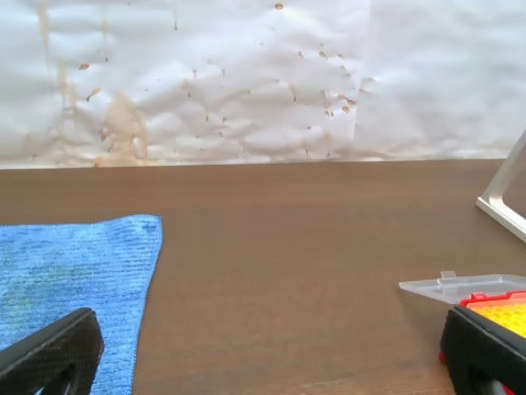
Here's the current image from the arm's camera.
the blue cloth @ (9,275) side relative to gripper (left/right) = left
remaining stroke from fingertips to the blue cloth (inches) = 7
